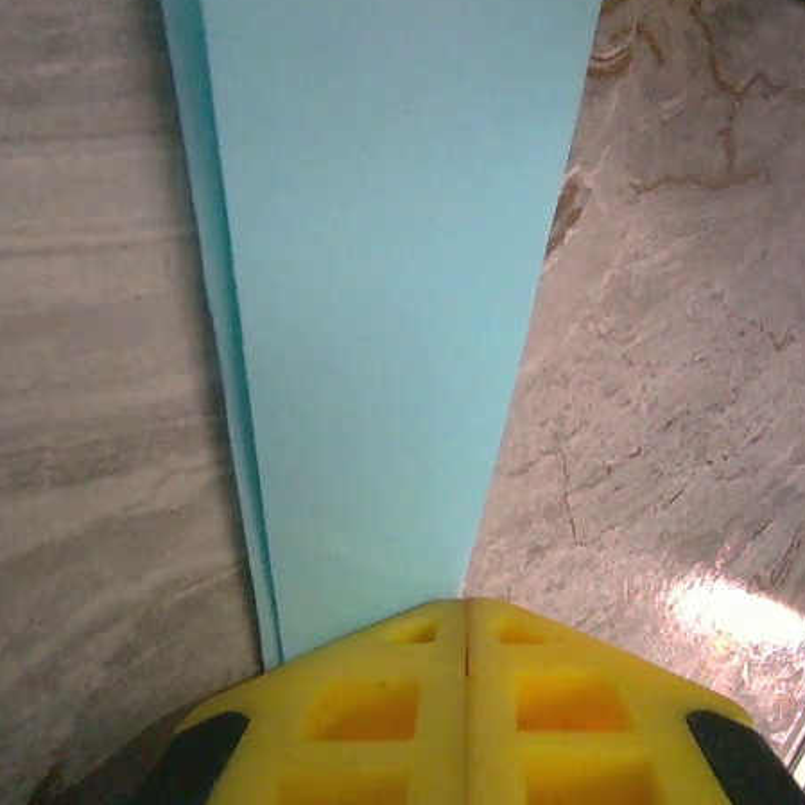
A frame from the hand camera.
Along the camera's viewing axis, the thin light-blue paper sheet located at <391, 214> is 75 mm out.
To line the gripper up with the thin light-blue paper sheet located at <391, 214>, it needs to move 8 mm to the left.
As shown by the wrist cam, the gripper reaches the thin light-blue paper sheet located at <391, 214> in aim by moving up.
